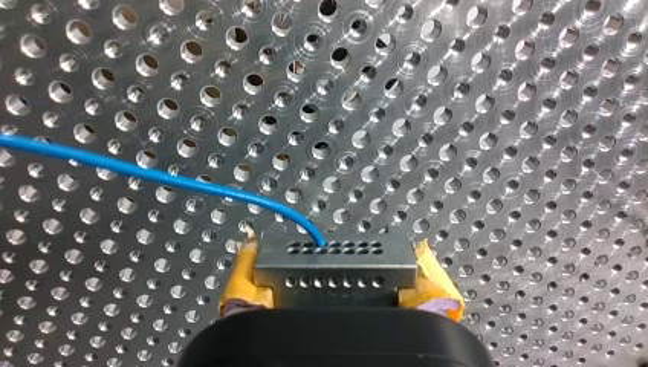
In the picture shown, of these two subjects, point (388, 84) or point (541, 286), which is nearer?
point (388, 84)

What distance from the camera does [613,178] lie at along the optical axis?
24.7 cm

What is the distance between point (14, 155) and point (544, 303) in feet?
0.996

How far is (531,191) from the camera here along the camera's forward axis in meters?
0.248

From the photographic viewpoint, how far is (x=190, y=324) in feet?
0.898

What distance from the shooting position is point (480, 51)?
0.206 meters

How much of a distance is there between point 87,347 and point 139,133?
5.79 inches

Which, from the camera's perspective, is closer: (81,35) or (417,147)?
(81,35)

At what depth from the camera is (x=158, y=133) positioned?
0.213m

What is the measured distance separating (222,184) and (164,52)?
0.066 metres

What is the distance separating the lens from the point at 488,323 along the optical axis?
11.77 inches

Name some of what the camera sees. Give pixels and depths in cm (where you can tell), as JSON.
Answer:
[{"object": "grey connector", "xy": [336, 259], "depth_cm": 11.8}, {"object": "perforated table", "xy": [495, 115], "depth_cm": 22.2}, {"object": "blue cable", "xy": [153, 178]}]

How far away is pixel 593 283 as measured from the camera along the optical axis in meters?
0.285

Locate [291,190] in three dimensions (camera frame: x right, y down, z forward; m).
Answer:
(-0.018, -0.003, 0.235)

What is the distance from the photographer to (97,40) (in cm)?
19.0

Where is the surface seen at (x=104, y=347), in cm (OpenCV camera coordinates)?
(-13.3, 9.1, 27.7)

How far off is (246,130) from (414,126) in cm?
8.0

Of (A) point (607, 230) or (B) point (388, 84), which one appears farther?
(A) point (607, 230)
